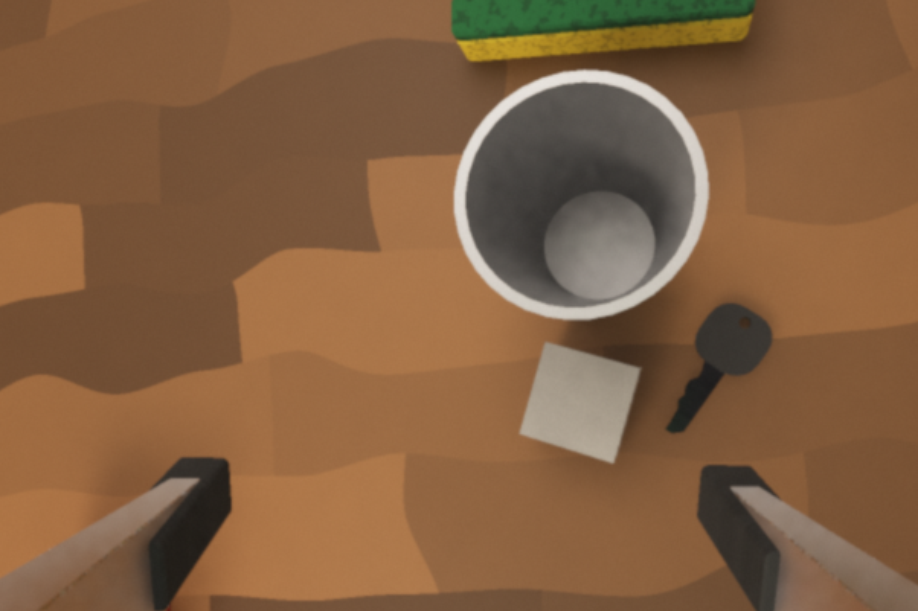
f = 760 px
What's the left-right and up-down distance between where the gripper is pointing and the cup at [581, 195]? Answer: Right by 43 millimetres, then up by 52 millimetres.
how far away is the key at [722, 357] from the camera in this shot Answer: About 263 millimetres.
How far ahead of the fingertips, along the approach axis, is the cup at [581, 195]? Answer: About 140 millimetres.
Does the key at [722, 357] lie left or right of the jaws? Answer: Right.
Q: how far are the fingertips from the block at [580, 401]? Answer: About 101 millimetres.
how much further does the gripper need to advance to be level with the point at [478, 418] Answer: About 129 millimetres.
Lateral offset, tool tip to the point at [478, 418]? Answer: Right by 5 millimetres.
